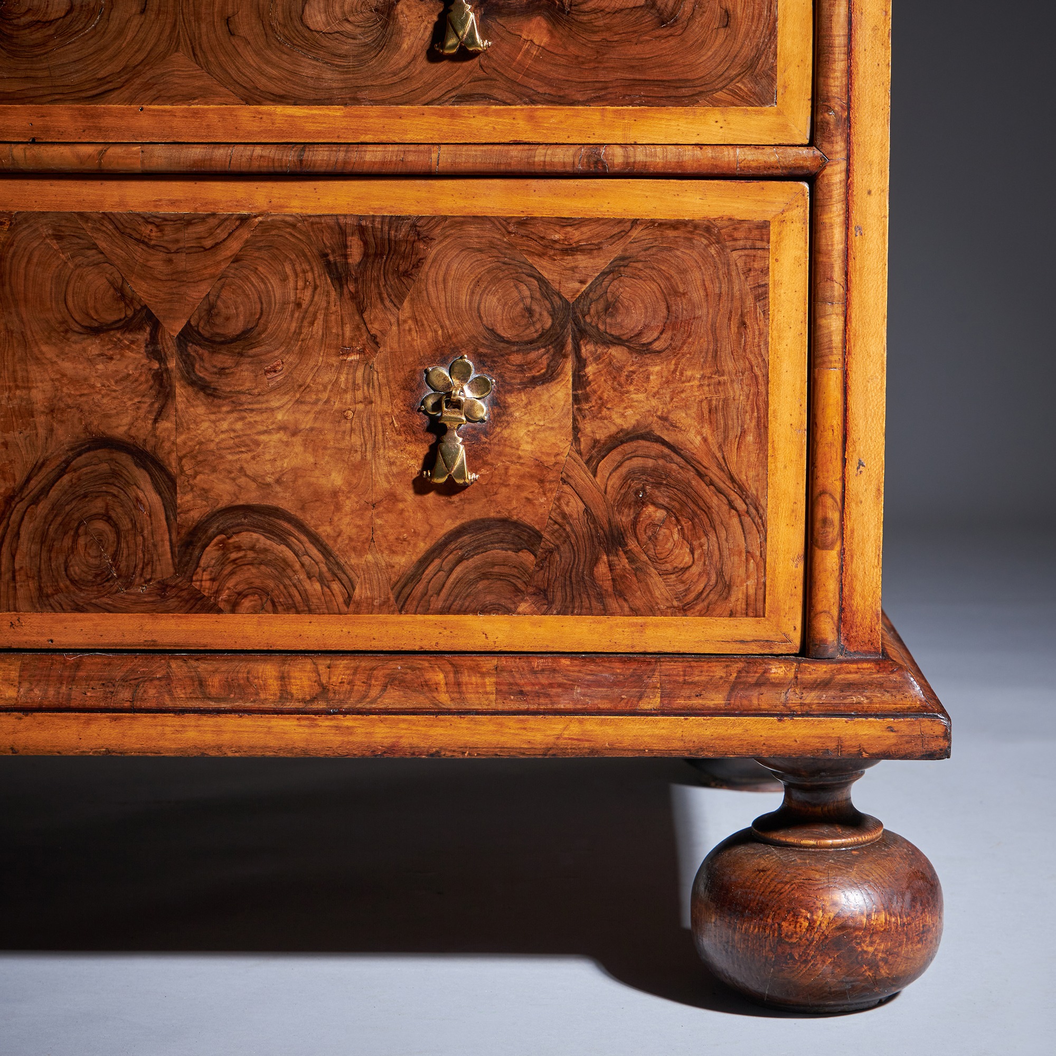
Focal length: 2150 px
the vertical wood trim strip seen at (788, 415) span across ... 1.7 cm.
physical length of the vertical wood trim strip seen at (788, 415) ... 22.1 cm.
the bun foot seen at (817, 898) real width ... 11.8 cm.
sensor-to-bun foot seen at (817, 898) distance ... 103.6 cm.
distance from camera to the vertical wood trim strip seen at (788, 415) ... 103.5 cm.
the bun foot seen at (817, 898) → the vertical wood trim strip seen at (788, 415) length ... 23.4 cm.
